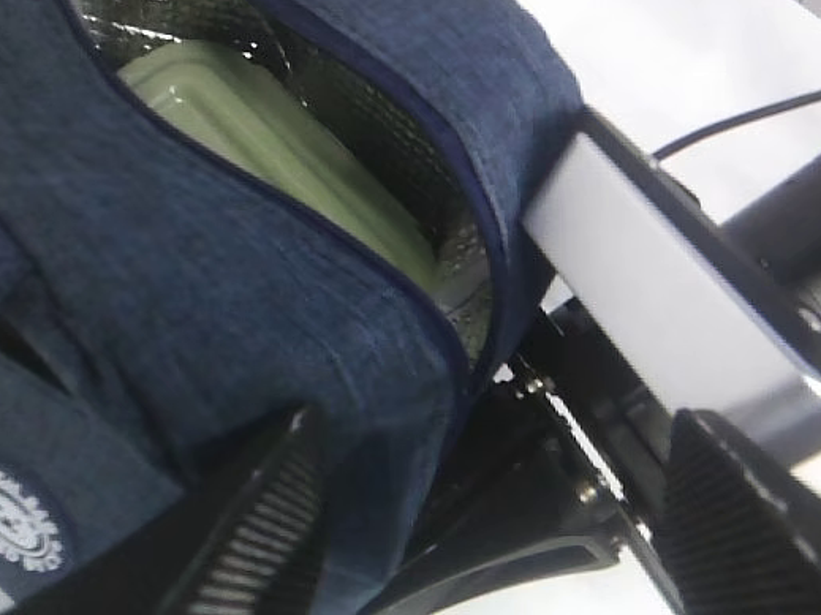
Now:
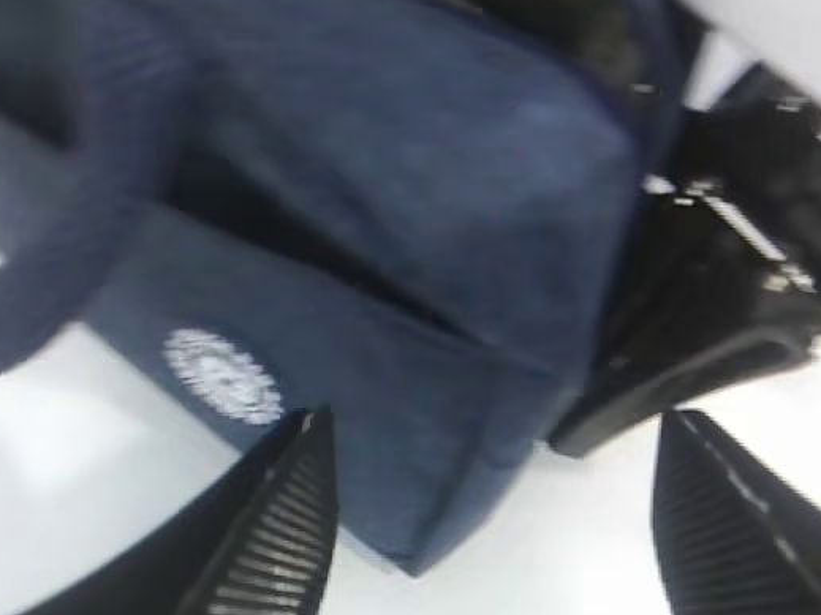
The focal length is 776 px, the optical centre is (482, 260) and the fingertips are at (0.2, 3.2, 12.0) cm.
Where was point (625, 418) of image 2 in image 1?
[431, 604]
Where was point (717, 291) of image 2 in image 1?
[536, 491]
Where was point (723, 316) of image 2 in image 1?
[537, 518]
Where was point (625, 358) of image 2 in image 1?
[437, 545]
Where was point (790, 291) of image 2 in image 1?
[601, 500]
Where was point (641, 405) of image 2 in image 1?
[448, 593]
